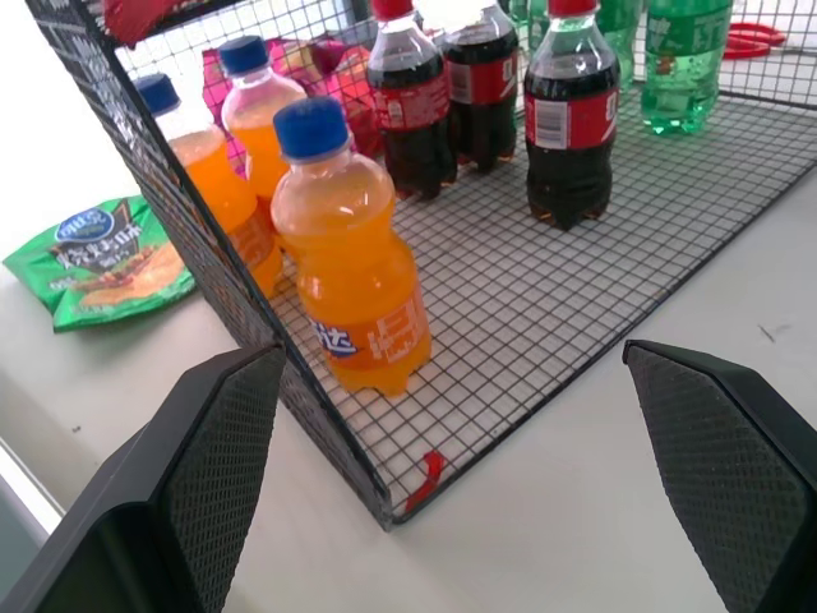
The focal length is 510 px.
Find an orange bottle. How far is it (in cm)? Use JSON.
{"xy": [333, 203], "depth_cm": 23.1}
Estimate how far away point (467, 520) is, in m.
0.231
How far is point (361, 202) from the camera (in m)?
0.231
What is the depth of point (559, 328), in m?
0.303
